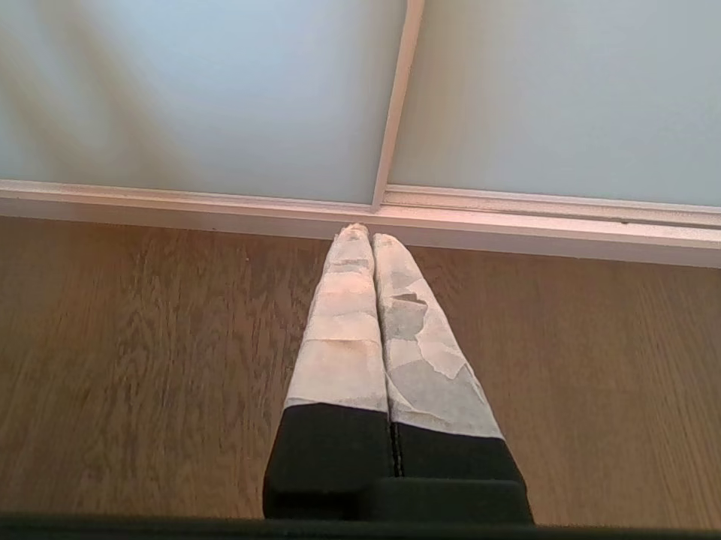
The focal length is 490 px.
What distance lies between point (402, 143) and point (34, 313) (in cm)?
61.2

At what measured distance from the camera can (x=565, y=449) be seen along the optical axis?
27.77 inches

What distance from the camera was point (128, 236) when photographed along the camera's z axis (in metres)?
0.78

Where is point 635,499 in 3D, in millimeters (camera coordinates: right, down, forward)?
(378, 317, 687)

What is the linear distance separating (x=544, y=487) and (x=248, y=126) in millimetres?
628

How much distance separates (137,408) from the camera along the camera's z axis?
2.182 feet

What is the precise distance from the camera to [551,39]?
0.47m

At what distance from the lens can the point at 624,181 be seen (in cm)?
66.4

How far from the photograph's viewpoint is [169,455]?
64.3cm

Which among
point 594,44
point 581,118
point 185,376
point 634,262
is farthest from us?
point 634,262

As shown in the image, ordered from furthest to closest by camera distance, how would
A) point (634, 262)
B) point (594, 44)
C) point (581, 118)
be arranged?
1. point (634, 262)
2. point (581, 118)
3. point (594, 44)

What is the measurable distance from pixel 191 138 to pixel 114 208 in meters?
0.23

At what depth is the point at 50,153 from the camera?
0.65m

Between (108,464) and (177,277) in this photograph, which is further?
(177,277)

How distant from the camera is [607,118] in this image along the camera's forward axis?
56.3 centimetres

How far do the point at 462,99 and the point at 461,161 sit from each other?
0.11 m

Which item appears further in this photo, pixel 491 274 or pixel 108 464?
pixel 491 274

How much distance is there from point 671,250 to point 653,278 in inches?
2.18

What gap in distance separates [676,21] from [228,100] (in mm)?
453

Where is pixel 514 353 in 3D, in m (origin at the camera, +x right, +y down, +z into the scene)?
(0.235, 0.127, 0.755)

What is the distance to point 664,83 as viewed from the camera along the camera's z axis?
20.37 inches

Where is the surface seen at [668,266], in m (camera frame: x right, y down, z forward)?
(0.514, -0.006, 0.841)
